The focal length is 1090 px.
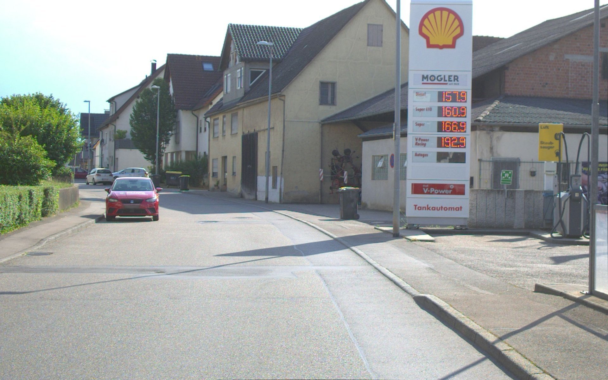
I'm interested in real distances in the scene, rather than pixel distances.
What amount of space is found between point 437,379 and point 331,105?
48687mm

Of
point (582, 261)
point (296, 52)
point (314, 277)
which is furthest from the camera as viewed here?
point (296, 52)

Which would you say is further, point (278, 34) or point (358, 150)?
point (278, 34)

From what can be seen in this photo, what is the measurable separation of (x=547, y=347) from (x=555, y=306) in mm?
2779

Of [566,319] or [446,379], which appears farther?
[566,319]

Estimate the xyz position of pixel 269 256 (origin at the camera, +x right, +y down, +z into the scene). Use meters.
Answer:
(-0.62, 1.35, 21.04)

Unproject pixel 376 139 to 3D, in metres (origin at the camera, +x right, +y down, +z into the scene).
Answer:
(3.14, -1.98, 45.95)

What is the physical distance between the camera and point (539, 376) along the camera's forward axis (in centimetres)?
783

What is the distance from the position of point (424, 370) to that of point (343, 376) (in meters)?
0.67

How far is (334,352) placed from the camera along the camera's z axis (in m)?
9.48

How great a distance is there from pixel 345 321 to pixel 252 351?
2148 mm

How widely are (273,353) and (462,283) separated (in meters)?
6.55

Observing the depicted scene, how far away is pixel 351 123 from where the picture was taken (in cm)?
5682

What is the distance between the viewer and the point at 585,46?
4592 cm

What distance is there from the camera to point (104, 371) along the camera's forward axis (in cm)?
849

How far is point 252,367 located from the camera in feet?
28.3

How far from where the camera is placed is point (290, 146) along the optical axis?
57.1 m

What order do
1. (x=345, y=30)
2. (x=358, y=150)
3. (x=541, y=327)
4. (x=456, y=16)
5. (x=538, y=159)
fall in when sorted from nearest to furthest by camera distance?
(x=541, y=327) < (x=456, y=16) < (x=538, y=159) < (x=358, y=150) < (x=345, y=30)

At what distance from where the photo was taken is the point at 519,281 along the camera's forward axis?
15.8 m

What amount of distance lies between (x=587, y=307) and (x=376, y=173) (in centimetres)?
3455

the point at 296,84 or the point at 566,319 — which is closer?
the point at 566,319

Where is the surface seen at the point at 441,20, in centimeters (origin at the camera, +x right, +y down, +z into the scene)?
(374, -441, 2903)

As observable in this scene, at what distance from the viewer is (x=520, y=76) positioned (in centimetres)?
4520
